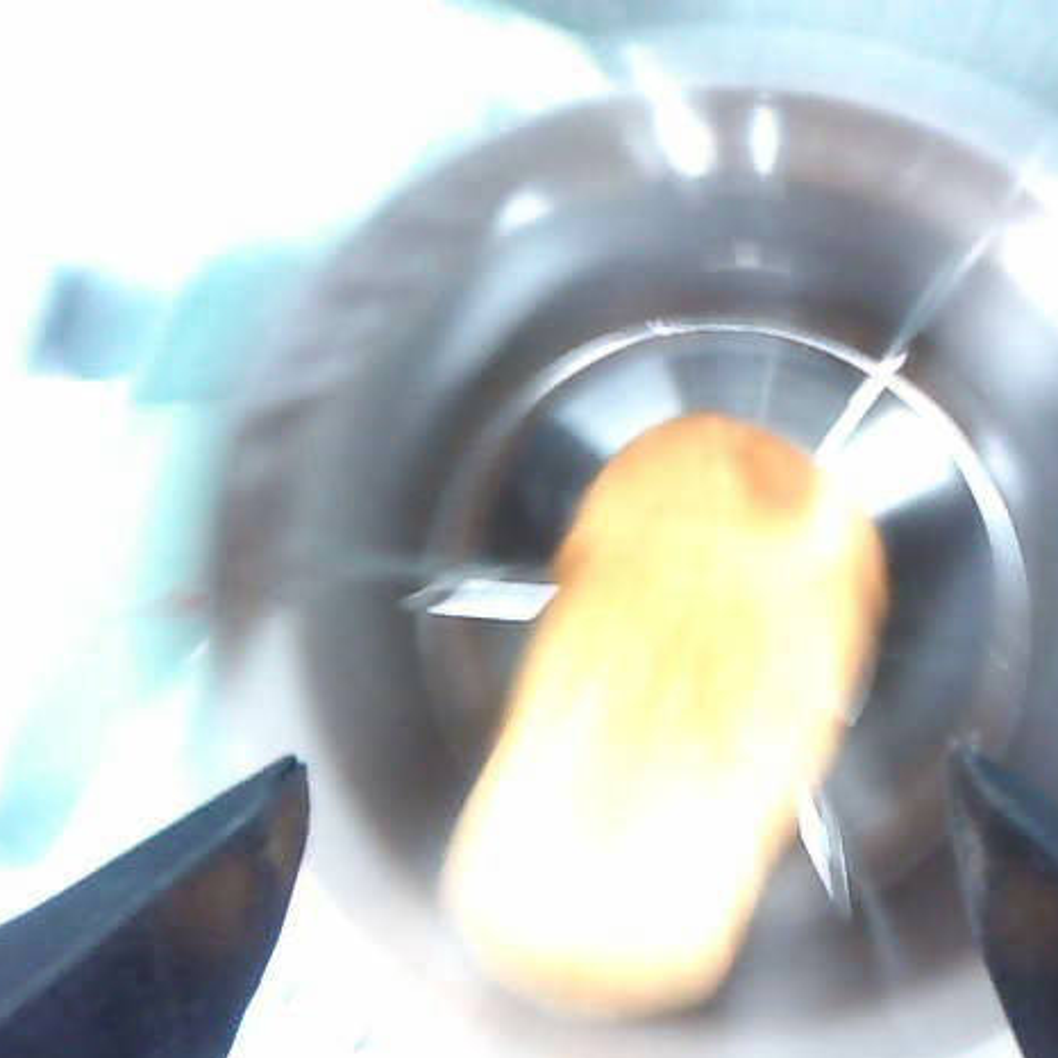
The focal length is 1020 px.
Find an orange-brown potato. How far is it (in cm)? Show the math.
Location: (702, 645)
Edges: (562, 1009), (775, 436)
Size in pixels = sqrt((775 - 562)**2 + (1009 - 436)**2) = 611 px
Actual size ~ 10.3 cm
Depth = focal length * actual size / size in pixels = 1020 * 10.3 / 611 = 17.2 cm
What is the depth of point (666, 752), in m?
0.17
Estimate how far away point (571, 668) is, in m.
0.17
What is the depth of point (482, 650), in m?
0.21
